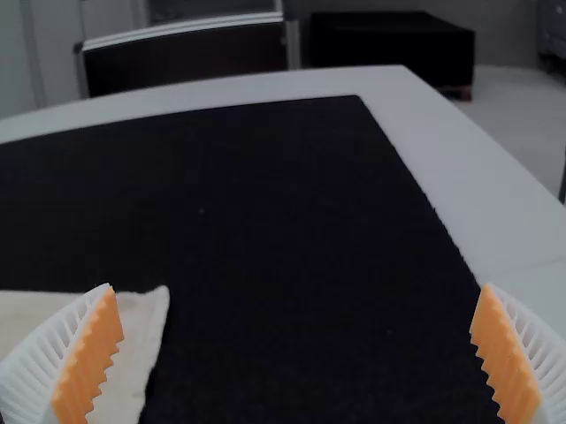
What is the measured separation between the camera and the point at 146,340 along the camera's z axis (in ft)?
1.189

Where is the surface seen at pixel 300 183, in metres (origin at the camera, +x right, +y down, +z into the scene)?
(0.013, -0.044, 0.573)

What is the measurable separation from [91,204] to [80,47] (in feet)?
4.159

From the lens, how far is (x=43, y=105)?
3.565 metres

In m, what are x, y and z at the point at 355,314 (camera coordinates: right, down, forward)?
(0.052, 0.073, 0.378)

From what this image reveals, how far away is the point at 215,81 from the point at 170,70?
63.1 centimetres

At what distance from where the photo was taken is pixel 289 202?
53.5 centimetres

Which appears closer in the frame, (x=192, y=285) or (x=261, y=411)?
(x=261, y=411)

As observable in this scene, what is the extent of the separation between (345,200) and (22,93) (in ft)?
12.370

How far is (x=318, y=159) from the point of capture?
0.625 meters

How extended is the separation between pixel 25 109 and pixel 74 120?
10.355ft

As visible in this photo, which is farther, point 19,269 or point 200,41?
point 200,41

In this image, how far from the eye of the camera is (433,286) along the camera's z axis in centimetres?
39.7

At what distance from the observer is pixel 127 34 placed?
1.556m

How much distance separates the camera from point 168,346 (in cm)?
35.9

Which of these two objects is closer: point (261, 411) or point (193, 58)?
point (261, 411)

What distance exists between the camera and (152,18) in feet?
11.909

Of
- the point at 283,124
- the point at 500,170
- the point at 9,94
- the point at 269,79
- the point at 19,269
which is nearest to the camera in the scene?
the point at 19,269

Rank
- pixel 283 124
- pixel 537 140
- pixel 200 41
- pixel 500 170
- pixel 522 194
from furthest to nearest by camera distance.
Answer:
pixel 537 140
pixel 200 41
pixel 283 124
pixel 500 170
pixel 522 194

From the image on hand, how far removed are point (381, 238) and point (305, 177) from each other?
0.508 ft

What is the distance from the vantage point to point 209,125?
76.8cm

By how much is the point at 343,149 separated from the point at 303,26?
365.7cm

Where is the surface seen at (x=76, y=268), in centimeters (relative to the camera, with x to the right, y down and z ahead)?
(-21.6, 4.9, 45.3)
